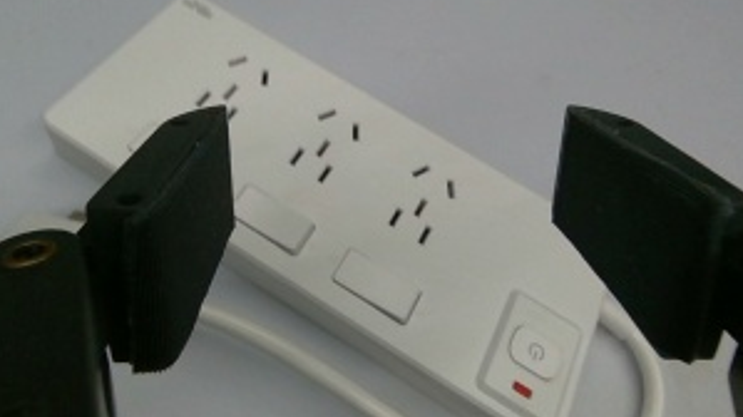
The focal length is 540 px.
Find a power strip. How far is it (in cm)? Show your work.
Pixel: (398, 242)
Opposite edges: (114, 55), (583, 360)
Span in the image = sqrt((583 - 114)^2 + (360 - 55)^2) = 559 px
True span: about 21.3 cm
Distance from the camera = focal length * true span / span in the image = 540 * 21.3 / 559 = 20.6 cm
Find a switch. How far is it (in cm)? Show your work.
Pixel: (366, 279)
Opposite edges: (342, 265), (414, 309)
Span in the image = sqrt((414 - 342)^2 + (309 - 265)^2) = 84 px
True span: about 2.9 cm
Distance from the camera = focal length * true span / span in the image = 540 * 2.9 / 84 = 18.6 cm
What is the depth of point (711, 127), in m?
0.296
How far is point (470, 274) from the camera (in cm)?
19.8
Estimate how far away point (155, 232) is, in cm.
7.2
